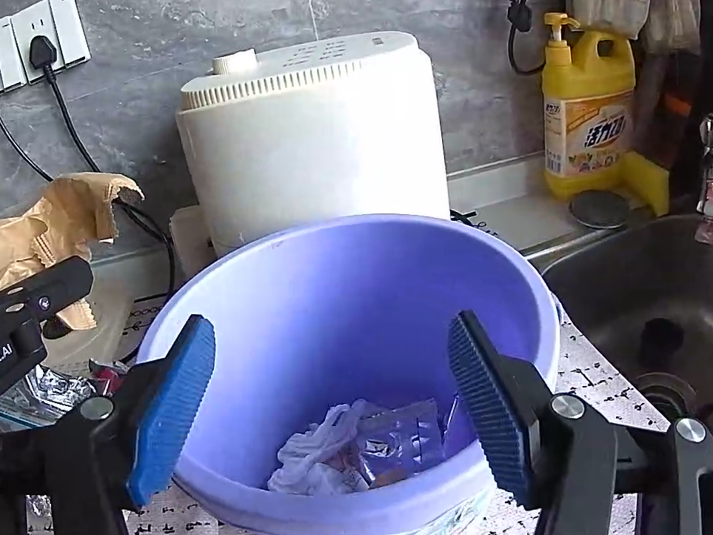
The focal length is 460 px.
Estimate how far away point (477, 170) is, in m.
0.583
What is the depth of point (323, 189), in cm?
30.7
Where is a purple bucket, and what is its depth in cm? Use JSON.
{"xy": [335, 312], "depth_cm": 29.6}
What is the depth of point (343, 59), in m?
0.291
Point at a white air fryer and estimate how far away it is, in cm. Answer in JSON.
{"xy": [326, 128], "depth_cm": 29.0}
